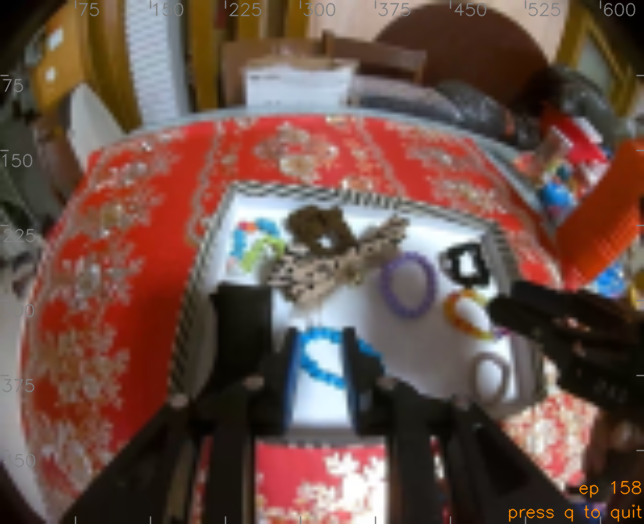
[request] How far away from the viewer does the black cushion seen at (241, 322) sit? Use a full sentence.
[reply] The black cushion seen at (241, 322) lies at roughly 17.2 centimeters from the camera.
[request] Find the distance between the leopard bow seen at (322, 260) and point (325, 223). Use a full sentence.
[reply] The actual distance between the leopard bow seen at (322, 260) and point (325, 223) is close to 5.6 centimeters.
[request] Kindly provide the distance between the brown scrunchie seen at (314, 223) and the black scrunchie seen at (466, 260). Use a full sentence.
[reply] Measured in 3D, the distance from the brown scrunchie seen at (314, 223) to the black scrunchie seen at (466, 260) is 18.8 centimeters.
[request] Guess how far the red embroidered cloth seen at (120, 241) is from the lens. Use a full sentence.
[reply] Looking through the camera, the red embroidered cloth seen at (120, 241) is about 22.8 centimeters away.
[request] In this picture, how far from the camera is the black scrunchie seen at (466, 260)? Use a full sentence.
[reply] The range from the camera to the black scrunchie seen at (466, 260) is 26.5 centimeters.
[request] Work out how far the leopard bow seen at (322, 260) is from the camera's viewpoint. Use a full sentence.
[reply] By my estimate, the leopard bow seen at (322, 260) is 19.7 centimeters from the camera.
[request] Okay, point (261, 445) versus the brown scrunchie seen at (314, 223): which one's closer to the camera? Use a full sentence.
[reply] Comparing how far point (261, 445) and the brown scrunchie seen at (314, 223) are from the camera, the nearer is point (261, 445).
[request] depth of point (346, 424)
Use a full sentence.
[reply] In this image, the depth of point (346, 424) is roughly 16.3 centimeters.
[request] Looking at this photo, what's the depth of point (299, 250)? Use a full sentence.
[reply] From the viewpoint of this photo, point (299, 250) is 18.4 centimeters away.
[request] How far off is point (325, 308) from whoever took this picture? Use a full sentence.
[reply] The camera sees point (325, 308) at a depth of 21.4 centimeters.
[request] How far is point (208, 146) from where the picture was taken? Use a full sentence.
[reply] Looking through the camera, point (208, 146) is about 33.9 centimeters away.
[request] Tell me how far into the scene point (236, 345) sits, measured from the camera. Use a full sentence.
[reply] In this image, the depth of point (236, 345) is roughly 16.0 centimeters.
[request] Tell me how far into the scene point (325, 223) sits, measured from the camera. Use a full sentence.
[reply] Point (325, 223) has a depth from the camera of 23.8 centimeters.
